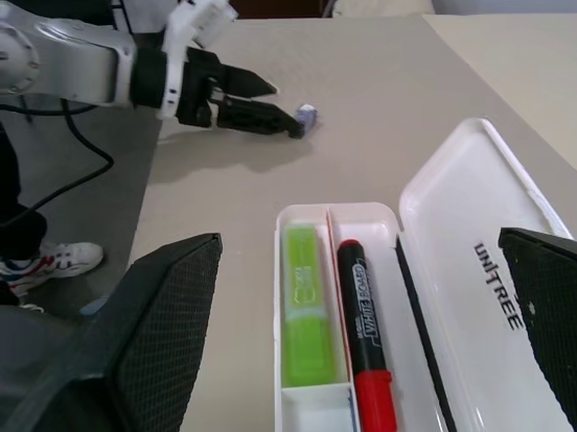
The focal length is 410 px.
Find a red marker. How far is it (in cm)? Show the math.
Position in the image: (372, 378)
Endpoints: (349, 345), (379, 340)
Size in pixels = √((379 - 349)² + (345 - 340)²) = 30 px
Actual size ≈ 1.7 cm
Depth = focal length × actual size / size in pixels = 410 × 1.7 / 30 = 23.2 cm
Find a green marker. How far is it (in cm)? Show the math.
Position in the image: (307, 338)
Endpoints: (284, 306), (324, 305)
Size in pixels = √((324 - 284)² + (306 - 305)²) = 40 px
Actual size ≈ 2.5 cm
Depth = focal length × actual size / size in pixels = 410 × 2.5 / 40 = 25.6 cm
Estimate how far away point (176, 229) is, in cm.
31.7
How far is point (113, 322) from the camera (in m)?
0.061
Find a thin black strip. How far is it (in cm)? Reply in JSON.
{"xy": [412, 292], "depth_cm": 26.8}
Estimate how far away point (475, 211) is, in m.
0.242
